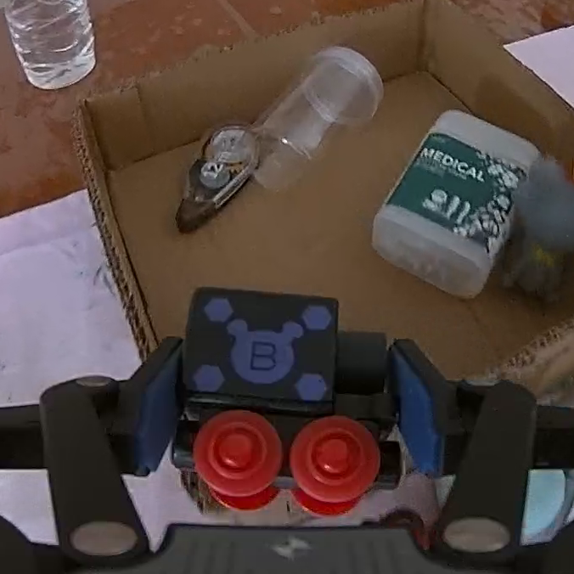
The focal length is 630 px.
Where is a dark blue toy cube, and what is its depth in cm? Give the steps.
Location: (256, 350)
Edge pixels: (184, 344), (335, 357)
Apparent size = √((335 − 184)² + (357 − 344)²) = 152 px
Real size ≈ 3.3 cm
Depth = focal length × real size / apparent size = 630 × 3.3 / 152 = 13.7 cm
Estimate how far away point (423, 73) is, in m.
0.446
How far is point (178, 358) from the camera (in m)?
0.135
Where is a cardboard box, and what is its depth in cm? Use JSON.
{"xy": [304, 239], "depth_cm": 34.9}
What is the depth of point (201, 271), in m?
0.335
